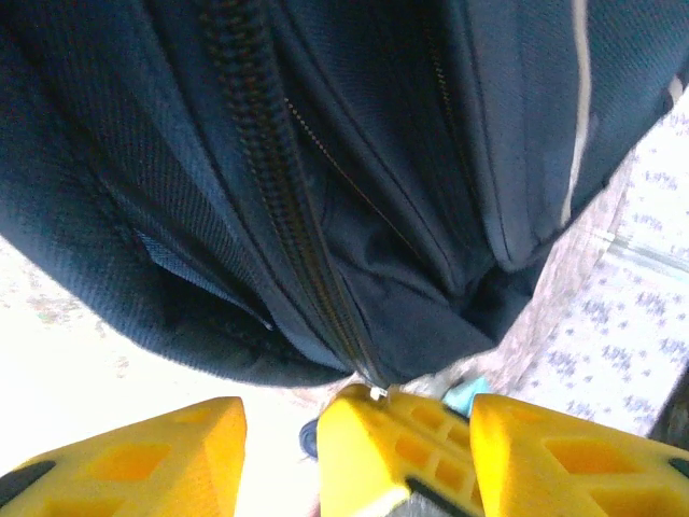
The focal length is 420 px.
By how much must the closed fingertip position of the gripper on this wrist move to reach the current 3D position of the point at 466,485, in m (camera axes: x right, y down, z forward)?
(0.031, 0.028, 0.024)

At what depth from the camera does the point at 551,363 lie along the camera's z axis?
2.407 ft

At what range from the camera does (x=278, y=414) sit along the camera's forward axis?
25.0cm

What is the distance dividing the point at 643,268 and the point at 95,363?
34.09 inches

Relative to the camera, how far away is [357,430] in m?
0.12

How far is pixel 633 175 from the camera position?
0.62 m

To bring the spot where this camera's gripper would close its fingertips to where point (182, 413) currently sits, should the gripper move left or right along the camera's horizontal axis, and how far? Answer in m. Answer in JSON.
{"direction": "left", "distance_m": 0.034}

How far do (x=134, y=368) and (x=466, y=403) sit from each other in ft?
1.23

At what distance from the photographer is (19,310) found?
0.417 feet

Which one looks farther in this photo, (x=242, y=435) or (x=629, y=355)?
(x=629, y=355)

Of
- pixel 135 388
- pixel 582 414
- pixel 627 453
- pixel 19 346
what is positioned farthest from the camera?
pixel 582 414

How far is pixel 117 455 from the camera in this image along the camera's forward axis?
0.229 ft

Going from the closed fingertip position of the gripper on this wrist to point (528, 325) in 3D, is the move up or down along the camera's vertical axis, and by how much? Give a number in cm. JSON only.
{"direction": "down", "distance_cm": 5.5}

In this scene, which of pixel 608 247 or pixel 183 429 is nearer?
pixel 183 429

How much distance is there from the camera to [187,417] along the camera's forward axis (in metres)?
0.08

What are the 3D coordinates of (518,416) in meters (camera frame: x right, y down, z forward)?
(0.031, 0.029, 0.077)

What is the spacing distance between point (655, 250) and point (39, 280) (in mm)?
873

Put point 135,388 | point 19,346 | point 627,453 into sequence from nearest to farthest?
point 627,453, point 19,346, point 135,388

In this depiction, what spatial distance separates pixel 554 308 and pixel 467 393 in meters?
0.28

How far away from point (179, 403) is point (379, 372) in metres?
0.11

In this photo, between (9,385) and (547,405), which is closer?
(9,385)

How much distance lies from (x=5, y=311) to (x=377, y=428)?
116 millimetres

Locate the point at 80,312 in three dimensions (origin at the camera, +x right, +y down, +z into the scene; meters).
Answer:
(-0.090, 0.018, 0.140)

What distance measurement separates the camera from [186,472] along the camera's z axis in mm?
64

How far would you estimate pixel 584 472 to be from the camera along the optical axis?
0.07m

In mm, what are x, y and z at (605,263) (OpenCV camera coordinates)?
(479, 8, 784)

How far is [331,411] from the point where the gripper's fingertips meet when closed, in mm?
48
